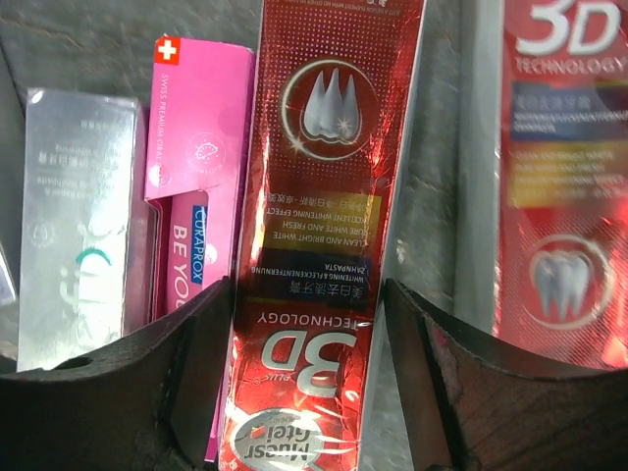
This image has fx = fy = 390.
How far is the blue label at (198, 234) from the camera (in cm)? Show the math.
Physical size: about 3.1 cm
Endpoints: (197, 284), (199, 205)
Apparent size = sqrt((199 - 197)^2 + (284 - 205)^2) = 79 px
Distance = focal length * physical size / apparent size = 390 * 3.1 / 79 = 15.3 cm
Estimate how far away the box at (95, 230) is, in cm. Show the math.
Physical size: about 4.9 cm
Endpoints: (23, 228), (152, 233)
Apparent size = sqrt((152 - 23)^2 + (233 - 228)^2) = 129 px
Distance = focal length * physical size / apparent size = 390 * 4.9 / 129 = 14.8 cm
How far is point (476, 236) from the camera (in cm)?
14.6
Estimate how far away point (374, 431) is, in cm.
18.9
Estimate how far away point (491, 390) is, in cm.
6.4
